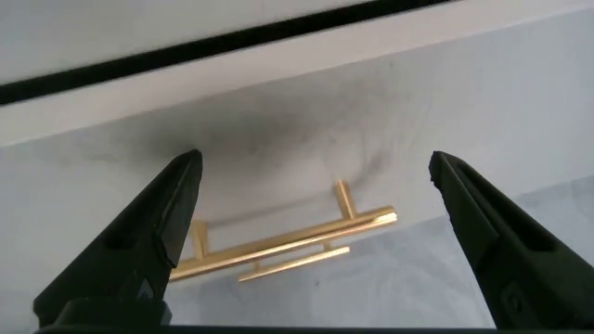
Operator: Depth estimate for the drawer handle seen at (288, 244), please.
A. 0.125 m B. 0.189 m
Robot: B. 0.189 m
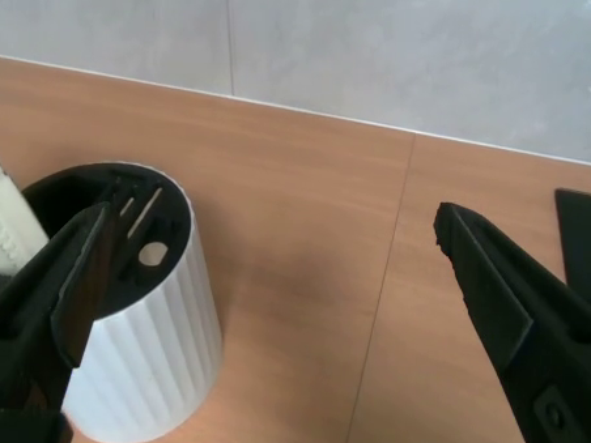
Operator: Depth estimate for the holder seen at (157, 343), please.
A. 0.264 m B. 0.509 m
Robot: A. 0.264 m
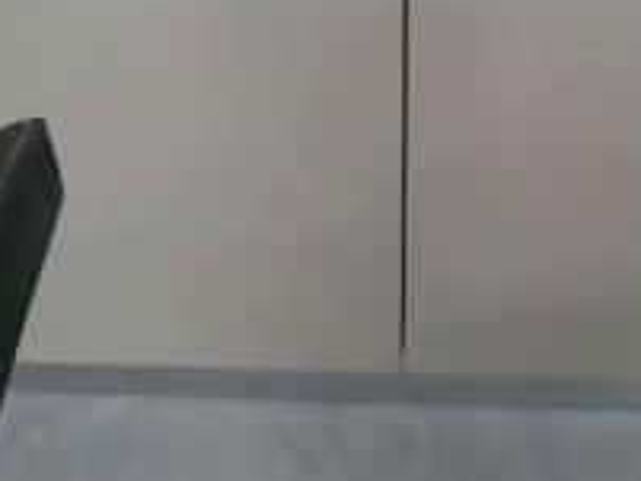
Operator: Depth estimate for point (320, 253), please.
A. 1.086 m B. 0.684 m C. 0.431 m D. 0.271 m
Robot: B. 0.684 m
